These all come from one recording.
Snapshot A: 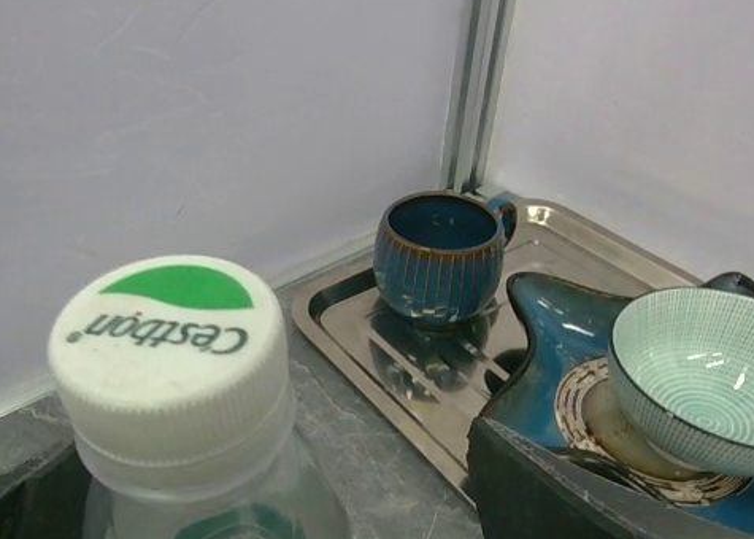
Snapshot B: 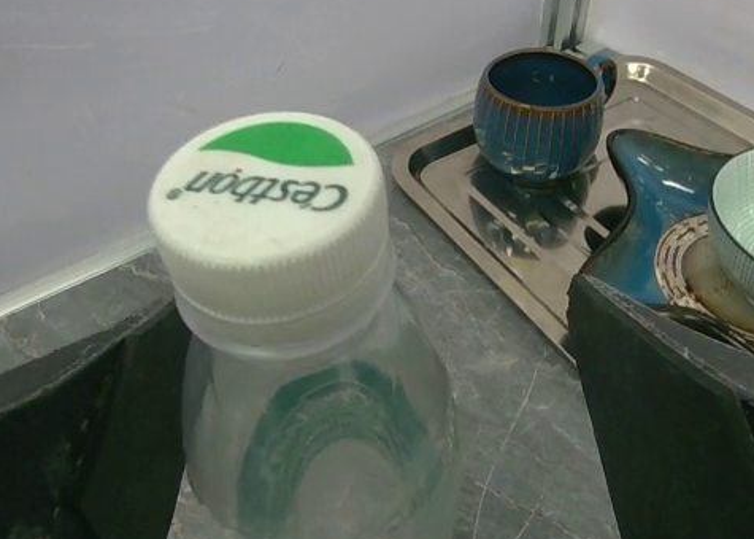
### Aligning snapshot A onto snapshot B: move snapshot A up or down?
up

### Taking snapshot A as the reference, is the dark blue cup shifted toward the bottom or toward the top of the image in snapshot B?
toward the top

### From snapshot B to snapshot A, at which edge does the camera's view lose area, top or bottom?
bottom

